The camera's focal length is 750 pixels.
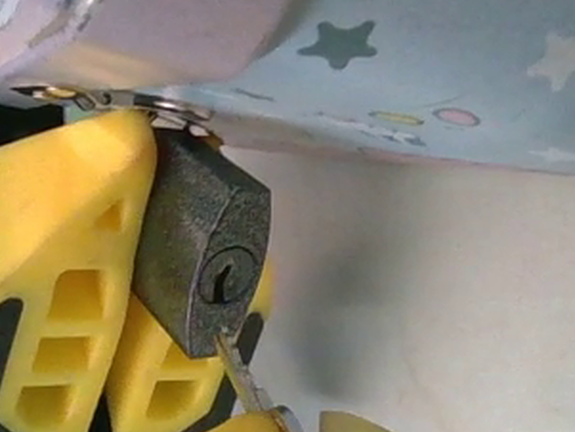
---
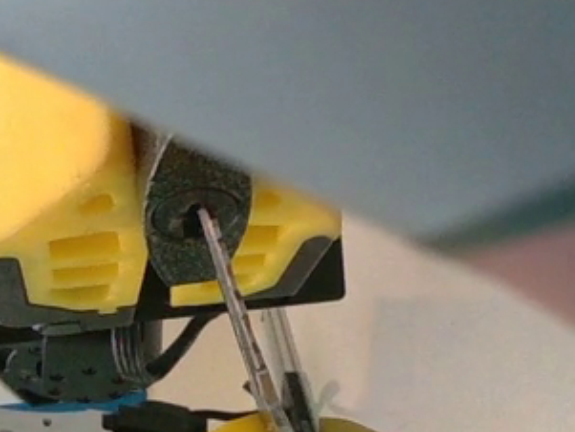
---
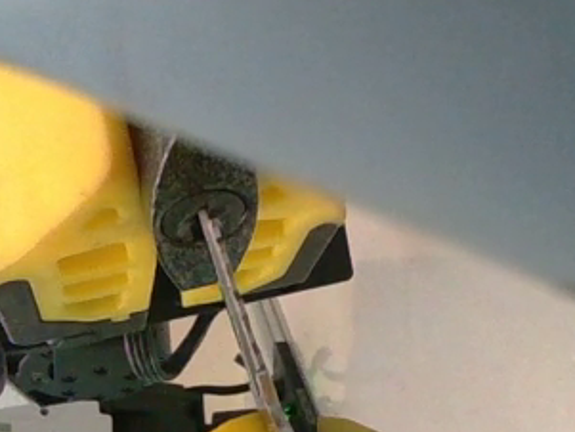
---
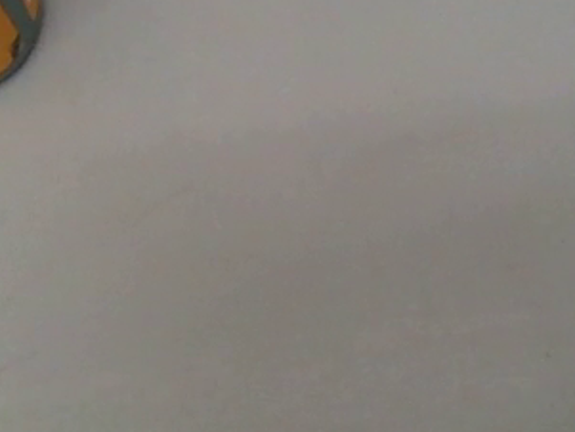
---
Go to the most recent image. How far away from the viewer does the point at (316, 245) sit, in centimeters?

17.3 cm

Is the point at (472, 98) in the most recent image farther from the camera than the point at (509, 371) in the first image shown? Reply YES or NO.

YES

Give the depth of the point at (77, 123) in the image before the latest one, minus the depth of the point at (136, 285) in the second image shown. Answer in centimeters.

-2.9 cm

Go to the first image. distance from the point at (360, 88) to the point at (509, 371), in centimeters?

9.1 cm

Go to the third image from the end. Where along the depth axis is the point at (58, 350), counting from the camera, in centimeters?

26.5 cm

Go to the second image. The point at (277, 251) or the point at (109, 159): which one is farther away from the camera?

The point at (277, 251)

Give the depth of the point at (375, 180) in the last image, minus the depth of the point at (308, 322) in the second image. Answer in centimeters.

-39.5 cm

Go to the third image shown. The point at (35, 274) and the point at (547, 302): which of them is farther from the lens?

The point at (547, 302)

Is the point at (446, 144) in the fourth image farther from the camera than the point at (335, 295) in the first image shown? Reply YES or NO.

NO

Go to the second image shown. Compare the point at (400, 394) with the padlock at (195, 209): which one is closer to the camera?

The padlock at (195, 209)

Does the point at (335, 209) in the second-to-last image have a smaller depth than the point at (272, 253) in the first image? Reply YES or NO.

YES

